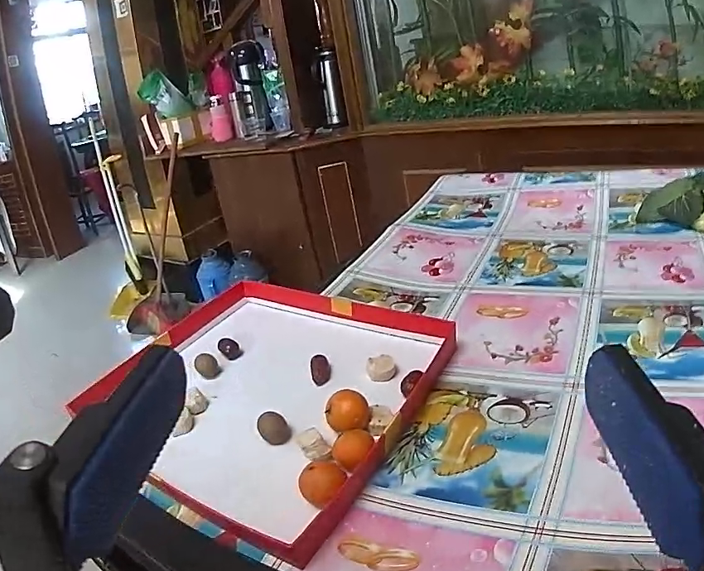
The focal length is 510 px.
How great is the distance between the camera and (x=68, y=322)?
242.2cm

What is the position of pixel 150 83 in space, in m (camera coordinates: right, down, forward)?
(-0.843, -0.800, 1.859)

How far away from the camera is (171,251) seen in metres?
2.33

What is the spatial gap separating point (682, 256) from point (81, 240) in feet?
13.14

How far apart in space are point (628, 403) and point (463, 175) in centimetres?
82.8

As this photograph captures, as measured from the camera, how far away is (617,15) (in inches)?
46.71

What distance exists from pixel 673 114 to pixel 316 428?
4.418ft

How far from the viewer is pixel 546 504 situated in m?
0.29

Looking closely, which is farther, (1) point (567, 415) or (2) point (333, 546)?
(1) point (567, 415)

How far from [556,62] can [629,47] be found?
240 mm

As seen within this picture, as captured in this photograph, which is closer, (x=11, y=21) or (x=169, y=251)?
(x=169, y=251)

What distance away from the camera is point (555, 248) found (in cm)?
60.4

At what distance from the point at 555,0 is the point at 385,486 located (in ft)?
4.75

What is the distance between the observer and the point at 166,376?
0.10 m

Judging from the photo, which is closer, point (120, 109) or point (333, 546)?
point (333, 546)

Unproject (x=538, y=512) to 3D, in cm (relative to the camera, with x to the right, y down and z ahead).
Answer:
(11.3, 14.7, 28.4)

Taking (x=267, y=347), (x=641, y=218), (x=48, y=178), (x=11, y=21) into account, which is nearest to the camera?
(x=267, y=347)

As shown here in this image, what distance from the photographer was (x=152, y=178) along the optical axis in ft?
7.18

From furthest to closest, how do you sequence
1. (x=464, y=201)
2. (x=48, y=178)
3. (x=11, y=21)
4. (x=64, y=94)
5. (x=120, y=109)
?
(x=64, y=94) → (x=48, y=178) → (x=11, y=21) → (x=120, y=109) → (x=464, y=201)

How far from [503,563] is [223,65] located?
2135 mm

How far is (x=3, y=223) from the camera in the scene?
3.23 m

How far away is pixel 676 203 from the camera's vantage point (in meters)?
0.57

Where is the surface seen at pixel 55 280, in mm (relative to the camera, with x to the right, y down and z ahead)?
(-2002, 36, 3032)
